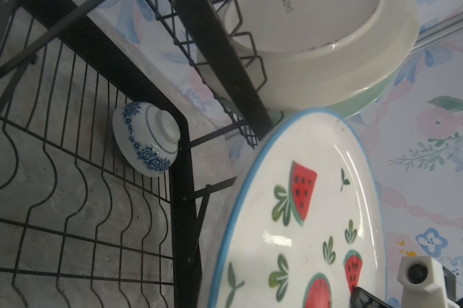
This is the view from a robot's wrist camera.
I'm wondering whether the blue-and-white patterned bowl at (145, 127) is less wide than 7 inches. yes
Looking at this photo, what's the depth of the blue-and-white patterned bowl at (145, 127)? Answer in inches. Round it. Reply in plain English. Relative to the camera, the blue-and-white patterned bowl at (145, 127) sits at a depth of 15 inches.
